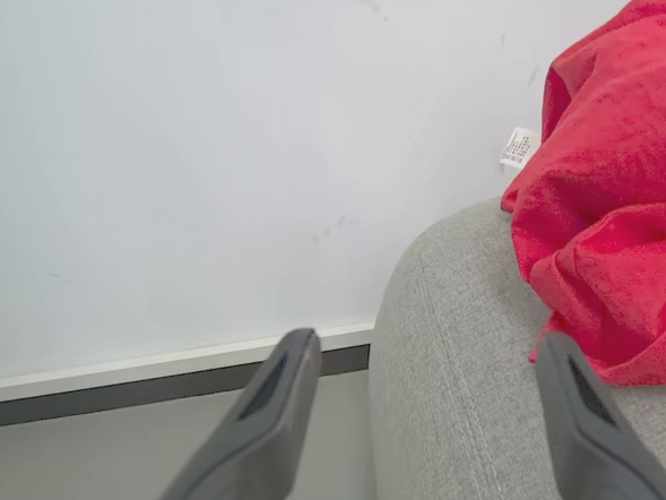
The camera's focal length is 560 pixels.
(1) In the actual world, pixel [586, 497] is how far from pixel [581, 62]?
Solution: About 23 cm apart.
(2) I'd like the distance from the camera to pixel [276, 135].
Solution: Depth: 57 cm.
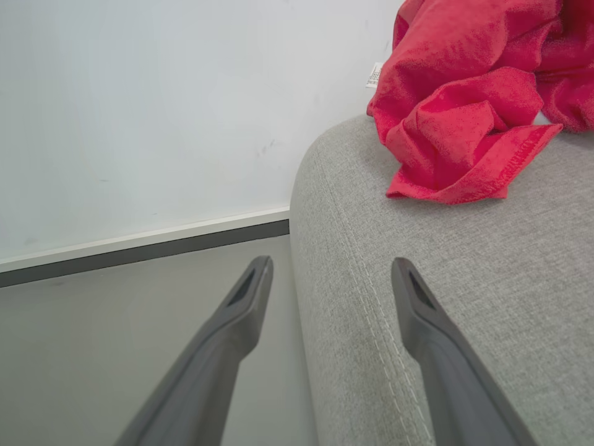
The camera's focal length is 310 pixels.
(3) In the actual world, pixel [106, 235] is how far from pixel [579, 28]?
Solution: About 74 cm apart.
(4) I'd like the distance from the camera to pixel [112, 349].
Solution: Depth: 53 cm.
